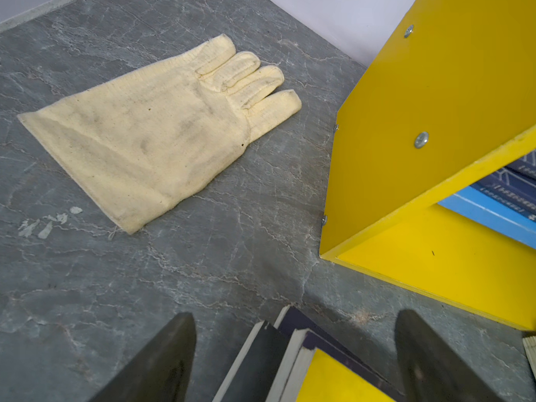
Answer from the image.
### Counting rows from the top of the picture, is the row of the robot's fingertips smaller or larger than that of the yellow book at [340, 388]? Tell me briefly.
The row number is smaller for the robot's fingertips.

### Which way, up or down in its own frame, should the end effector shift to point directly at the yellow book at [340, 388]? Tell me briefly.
Move down.

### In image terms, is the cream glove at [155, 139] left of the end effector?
yes

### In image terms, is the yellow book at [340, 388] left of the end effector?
no

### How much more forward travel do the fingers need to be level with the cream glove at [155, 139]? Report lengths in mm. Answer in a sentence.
Depth-wise, along the approach, the cream glove at [155, 139] lies in front of the fingers by 173 millimetres.

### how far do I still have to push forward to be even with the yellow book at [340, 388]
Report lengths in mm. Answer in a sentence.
The forward offset of the yellow book at [340, 388] from the gripper's fingertips along the approach axis is 19 millimetres.

